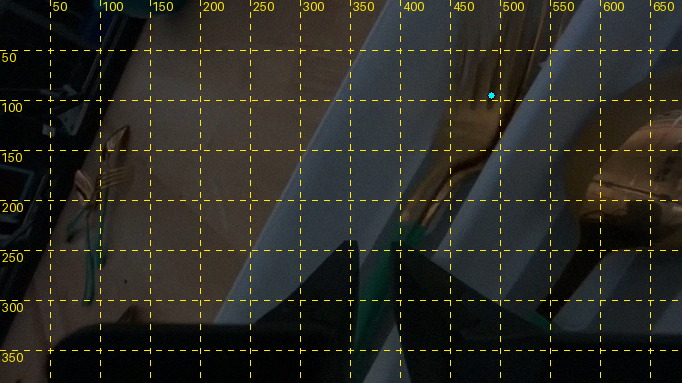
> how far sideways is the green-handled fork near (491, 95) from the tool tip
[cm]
For the green-handled fork near (491, 95): 4.8 cm right.
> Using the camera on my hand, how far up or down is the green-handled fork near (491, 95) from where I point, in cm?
Moving 4.4 cm up aligns it.
